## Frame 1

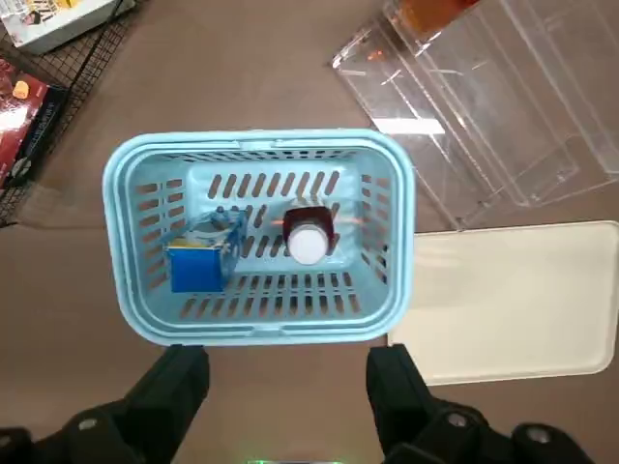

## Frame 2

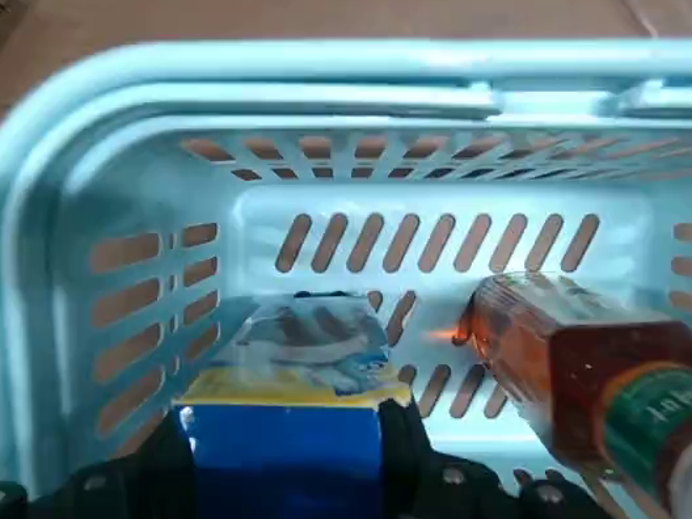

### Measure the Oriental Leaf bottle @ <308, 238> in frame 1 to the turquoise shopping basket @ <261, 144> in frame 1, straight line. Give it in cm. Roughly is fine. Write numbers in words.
eleven centimetres

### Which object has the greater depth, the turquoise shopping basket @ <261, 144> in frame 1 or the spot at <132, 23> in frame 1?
the spot at <132, 23> in frame 1

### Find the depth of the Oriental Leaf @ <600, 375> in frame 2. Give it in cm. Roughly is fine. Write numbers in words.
eighteen centimetres

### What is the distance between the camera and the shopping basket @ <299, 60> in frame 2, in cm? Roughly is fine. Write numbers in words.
thirteen centimetres

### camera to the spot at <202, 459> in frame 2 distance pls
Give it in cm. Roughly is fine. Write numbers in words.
twelve centimetres

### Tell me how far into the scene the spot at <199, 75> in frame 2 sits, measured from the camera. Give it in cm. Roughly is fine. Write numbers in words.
thirteen centimetres

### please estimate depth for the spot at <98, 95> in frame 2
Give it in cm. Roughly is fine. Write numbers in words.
thirteen centimetres

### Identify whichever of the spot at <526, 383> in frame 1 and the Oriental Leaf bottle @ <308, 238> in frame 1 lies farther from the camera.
the spot at <526, 383> in frame 1

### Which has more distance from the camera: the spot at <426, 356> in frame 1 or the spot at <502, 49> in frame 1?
the spot at <426, 356> in frame 1

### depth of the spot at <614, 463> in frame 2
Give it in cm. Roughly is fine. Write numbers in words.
seventeen centimetres

